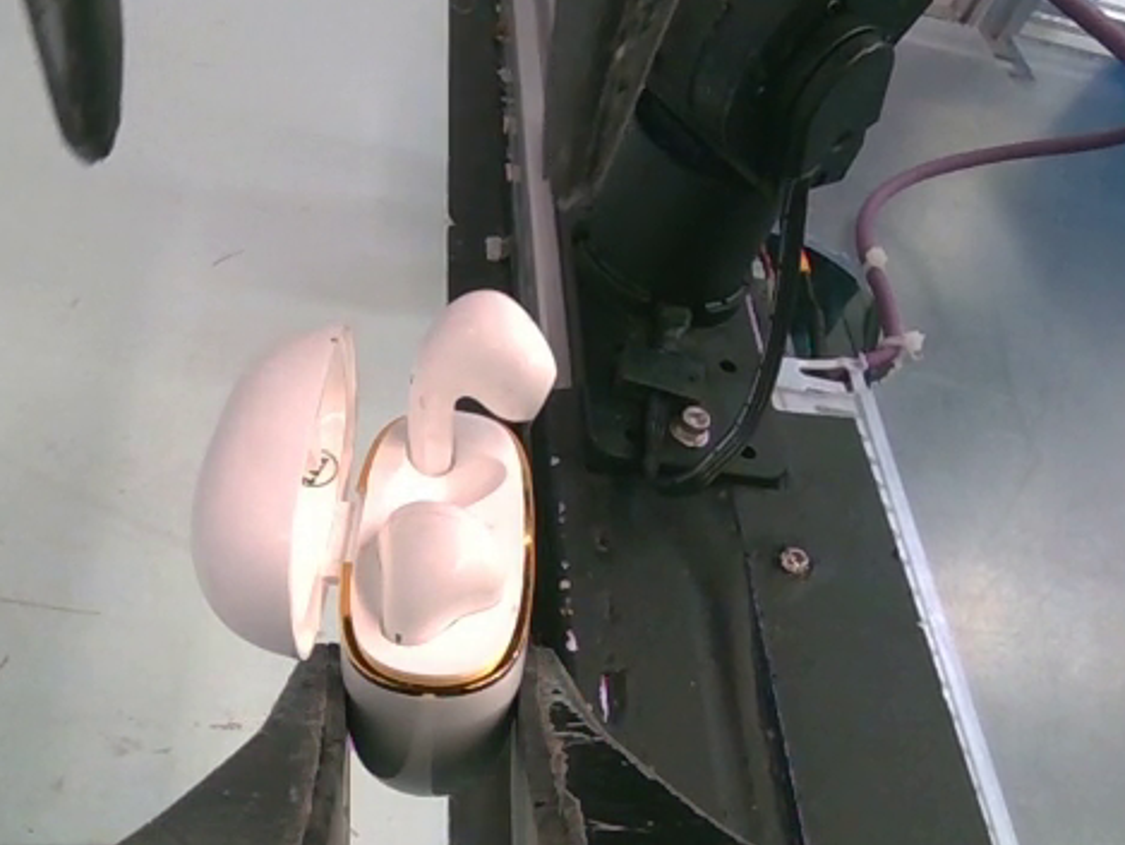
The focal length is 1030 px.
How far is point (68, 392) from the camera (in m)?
0.31
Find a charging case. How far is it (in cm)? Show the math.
Pixel: (310, 522)
Edges: (207, 455), (525, 653)
Size in the image = √((525 − 207)² + (653 − 455)²) = 375 px
Physical size ≈ 4.2 cm
Depth = focal length × physical size ÷ size in the image = 1030 × 4.2 ÷ 375 = 11.5 cm
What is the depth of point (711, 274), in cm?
35.4
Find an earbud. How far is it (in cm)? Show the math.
Pixel: (488, 361)
Edges: (408, 414), (537, 331)
Size in the image = √((537 − 408)² + (414 − 331)²) = 153 px
Physical size ≈ 2.0 cm
Depth = focal length × physical size ÷ size in the image = 1030 × 2.0 ÷ 153 = 13.5 cm
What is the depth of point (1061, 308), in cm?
45.3
